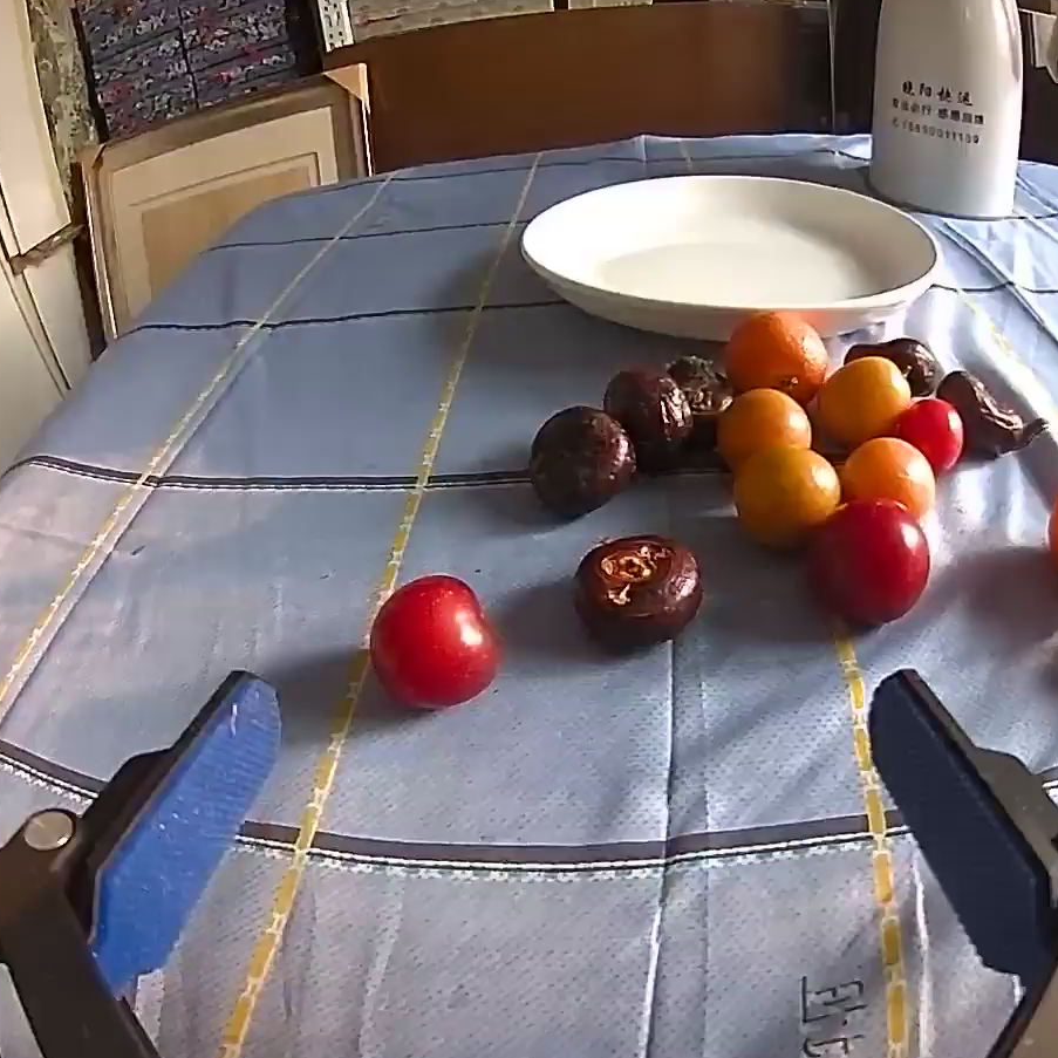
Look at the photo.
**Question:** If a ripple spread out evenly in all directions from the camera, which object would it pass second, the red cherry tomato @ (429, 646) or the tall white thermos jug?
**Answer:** the tall white thermos jug

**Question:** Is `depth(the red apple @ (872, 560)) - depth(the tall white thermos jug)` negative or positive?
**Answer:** negative

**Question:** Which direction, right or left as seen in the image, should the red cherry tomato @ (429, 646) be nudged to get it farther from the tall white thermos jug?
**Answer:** left

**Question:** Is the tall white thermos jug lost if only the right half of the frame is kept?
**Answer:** no

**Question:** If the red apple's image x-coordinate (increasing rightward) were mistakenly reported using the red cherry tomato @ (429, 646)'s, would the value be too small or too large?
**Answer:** too small

